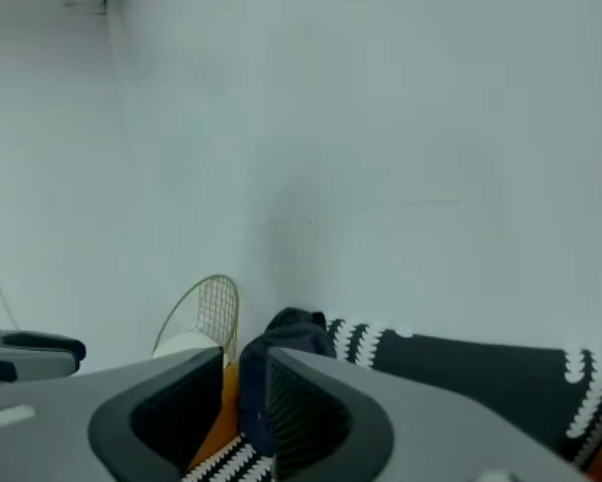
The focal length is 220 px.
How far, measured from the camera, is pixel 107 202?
877 mm

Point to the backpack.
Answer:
[288, 331]

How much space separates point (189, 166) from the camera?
2.562 ft

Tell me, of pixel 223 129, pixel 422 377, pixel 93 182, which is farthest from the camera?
pixel 93 182

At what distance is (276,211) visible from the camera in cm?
64.5

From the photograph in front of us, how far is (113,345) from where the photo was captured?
838 millimetres

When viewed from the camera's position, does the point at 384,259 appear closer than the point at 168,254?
Yes

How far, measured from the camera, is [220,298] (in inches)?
35.17

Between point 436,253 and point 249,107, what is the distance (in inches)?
24.22

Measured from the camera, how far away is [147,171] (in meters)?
0.938

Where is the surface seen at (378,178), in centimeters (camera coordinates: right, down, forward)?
(17.2, -13.5, 47.4)

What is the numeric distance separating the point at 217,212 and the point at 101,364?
108.2cm

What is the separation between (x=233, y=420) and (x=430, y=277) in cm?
65.8

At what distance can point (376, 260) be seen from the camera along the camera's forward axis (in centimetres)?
53.7

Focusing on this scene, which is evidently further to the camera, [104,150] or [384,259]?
[104,150]

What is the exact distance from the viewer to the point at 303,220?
0.607m

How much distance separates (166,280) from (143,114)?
948 millimetres

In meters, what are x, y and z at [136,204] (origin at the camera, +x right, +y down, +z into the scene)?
(-0.918, -0.219, 1.002)
